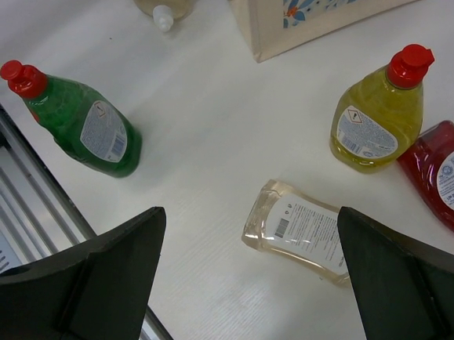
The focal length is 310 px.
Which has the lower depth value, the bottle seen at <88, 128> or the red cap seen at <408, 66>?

the red cap

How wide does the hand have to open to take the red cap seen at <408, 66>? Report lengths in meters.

0.028 meters

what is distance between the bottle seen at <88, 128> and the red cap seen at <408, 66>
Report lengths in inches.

13.0 inches

